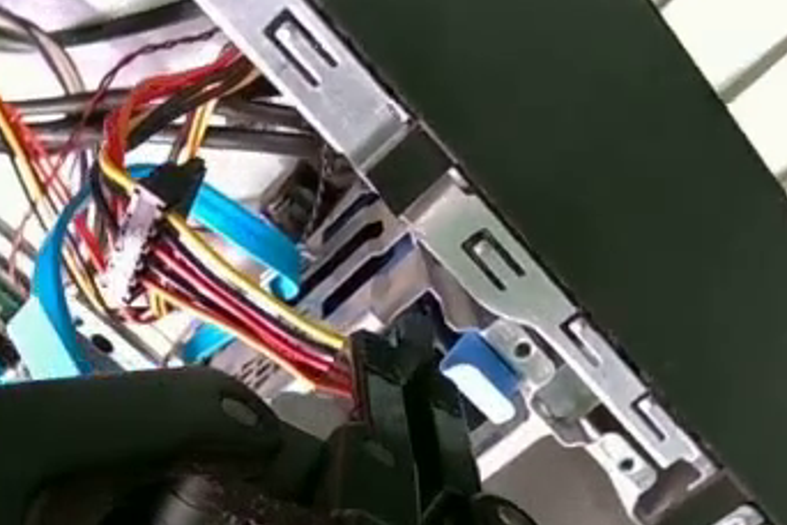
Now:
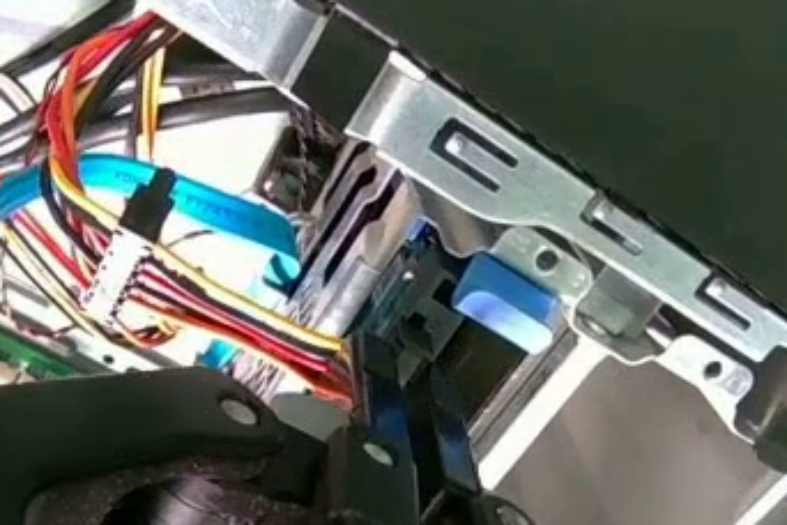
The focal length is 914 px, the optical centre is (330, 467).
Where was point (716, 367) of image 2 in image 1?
[630, 463]
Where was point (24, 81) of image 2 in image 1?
[73, 57]
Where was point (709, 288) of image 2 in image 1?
[642, 403]
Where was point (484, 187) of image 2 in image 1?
[494, 286]
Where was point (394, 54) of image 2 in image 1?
[453, 169]
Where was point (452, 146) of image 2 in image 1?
[478, 249]
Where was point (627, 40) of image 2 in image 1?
[628, 208]
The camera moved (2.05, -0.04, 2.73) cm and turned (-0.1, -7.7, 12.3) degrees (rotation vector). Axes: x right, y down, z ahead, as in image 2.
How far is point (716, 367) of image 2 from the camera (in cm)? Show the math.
In image 1: (630, 463)
Lens distortion: small
With the camera's turn undone = (630, 463) rotated by (0.1, 7.7, -12.3) degrees = (764, 380)
Shift in x = 764 - 716 = 48 px
Pixels from centre = 764 - 330 = 434 px
Depth = (focal length · move right - pixels from centre · move ahead) / shift = (914 · 2.05 - 434 · 2.73) / 48 = (1873.7 - 1184.82) / 48 = 688.88 / 48 = 14.4 cm
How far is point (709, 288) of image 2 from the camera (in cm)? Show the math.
In image 1: (642, 403)
Lens distortion: small
With the camera's turn undone = (642, 403) rotated by (0.1, 7.7, -12.3) degrees = (763, 315)
Shift in x = 763 - 709 = 54 px
Pixels from centre = 763 - 330 = 433 px
Depth = (focal length · move right - pixels from centre · move ahead) / shift = (914 · 2.05 - 433 · 2.73) / 54 = (1873.7 - 1182.09) / 54 = 691.61 / 54 = 12.8 cm
